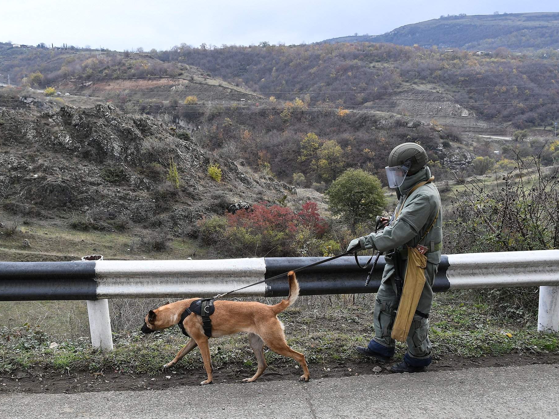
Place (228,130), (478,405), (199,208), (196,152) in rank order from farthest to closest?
(228,130) → (196,152) → (199,208) → (478,405)

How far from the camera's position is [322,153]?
64.0m

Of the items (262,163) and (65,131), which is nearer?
(65,131)

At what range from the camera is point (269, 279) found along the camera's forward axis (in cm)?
403

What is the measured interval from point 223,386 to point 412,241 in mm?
1898

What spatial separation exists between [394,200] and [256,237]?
63.0 feet

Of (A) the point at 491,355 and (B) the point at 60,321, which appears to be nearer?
(A) the point at 491,355

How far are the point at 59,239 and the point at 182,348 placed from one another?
23.2 metres

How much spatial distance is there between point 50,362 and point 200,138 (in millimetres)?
67608

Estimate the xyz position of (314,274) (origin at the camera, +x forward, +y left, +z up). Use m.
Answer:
(4.34, -0.33, -0.61)

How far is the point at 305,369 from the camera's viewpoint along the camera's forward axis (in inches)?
146

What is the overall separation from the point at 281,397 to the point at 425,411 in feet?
3.39

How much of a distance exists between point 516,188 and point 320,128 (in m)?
72.7

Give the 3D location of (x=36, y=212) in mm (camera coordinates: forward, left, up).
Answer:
(27281, 14440, -199)

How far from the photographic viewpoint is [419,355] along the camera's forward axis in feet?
12.5

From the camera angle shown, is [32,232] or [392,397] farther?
[32,232]

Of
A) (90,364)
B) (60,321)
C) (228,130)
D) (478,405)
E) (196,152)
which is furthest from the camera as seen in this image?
(228,130)

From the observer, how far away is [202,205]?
31.1 m

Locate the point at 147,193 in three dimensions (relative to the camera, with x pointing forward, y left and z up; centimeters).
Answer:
(3106, 889, 106)

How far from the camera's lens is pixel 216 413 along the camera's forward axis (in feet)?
10.6

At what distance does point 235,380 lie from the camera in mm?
3764

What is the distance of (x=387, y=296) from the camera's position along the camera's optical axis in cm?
397

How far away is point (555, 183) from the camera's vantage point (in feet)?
21.4
